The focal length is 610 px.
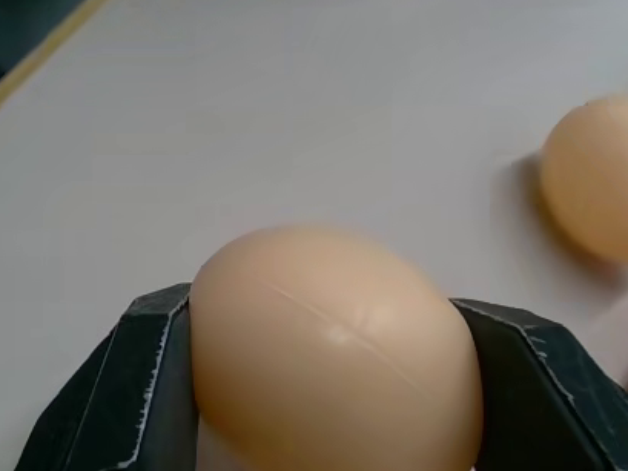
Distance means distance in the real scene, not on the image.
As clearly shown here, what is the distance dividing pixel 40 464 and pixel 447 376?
1.96 inches

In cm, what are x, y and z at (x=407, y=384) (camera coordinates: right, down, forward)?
(1.2, 1.9, 7.6)

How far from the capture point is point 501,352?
81 millimetres

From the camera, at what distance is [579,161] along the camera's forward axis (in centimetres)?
15.4

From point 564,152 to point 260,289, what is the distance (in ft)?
0.350

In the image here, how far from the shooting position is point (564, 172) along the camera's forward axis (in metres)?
0.154

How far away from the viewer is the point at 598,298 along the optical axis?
0.167 meters

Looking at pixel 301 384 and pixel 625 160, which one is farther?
pixel 625 160

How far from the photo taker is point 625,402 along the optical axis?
66 mm

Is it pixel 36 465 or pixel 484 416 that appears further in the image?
pixel 484 416

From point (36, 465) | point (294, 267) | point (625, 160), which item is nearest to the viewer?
point (36, 465)

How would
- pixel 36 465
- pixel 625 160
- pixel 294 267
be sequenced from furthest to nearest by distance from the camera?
pixel 625 160 → pixel 294 267 → pixel 36 465

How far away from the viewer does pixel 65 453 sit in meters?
0.059

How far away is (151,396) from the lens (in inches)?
2.53

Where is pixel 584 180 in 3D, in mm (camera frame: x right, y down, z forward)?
(66, -13, 152)

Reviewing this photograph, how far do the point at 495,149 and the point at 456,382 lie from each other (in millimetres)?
114

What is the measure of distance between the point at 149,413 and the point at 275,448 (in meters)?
0.021

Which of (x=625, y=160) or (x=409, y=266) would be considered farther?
(x=625, y=160)

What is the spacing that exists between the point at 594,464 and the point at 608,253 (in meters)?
0.105

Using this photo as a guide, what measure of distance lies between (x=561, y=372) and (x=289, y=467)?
35mm

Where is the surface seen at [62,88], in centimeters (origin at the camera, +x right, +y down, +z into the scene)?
(-5.8, -3.4, 13.8)

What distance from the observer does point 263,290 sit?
80 millimetres

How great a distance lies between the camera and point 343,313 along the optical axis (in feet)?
0.255
